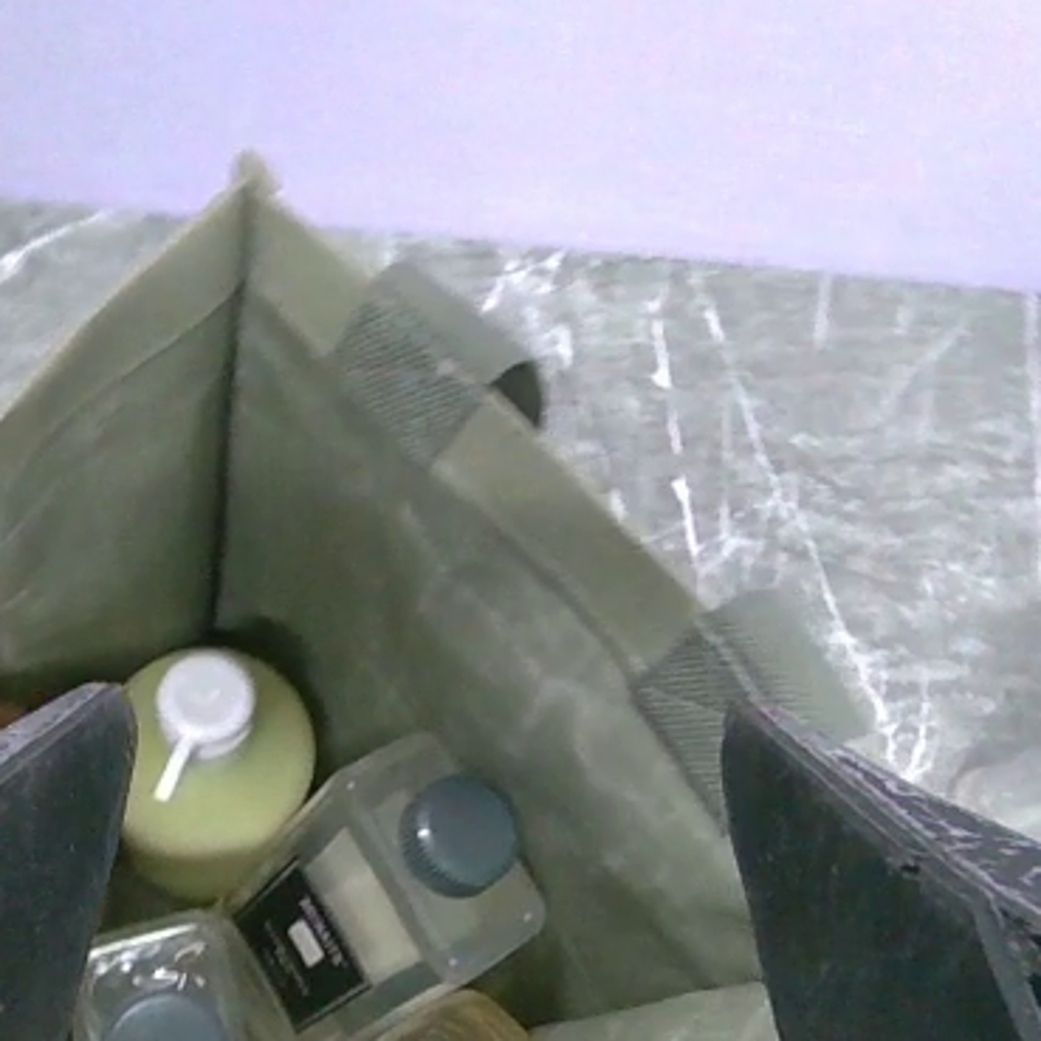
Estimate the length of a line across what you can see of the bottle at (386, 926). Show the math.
Actual size ~ 7.2 cm
Edges: (314, 798), (427, 1000)
Size in the image = sqrt((427 - 314)**2 + (1000 - 798)**2) = 231 px
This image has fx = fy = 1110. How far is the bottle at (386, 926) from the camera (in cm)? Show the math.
Distance from the camera = focal length * actual size / size in the image = 1110 * 7.2 / 231 = 34.6 cm
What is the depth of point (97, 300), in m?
0.596
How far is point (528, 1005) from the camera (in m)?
0.406
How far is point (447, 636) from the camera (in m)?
0.314
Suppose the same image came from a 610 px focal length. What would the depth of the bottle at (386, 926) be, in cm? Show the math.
Distance from the camera = focal length * actual size / size in the image = 610 * 7.2 / 231 = 19.0 cm
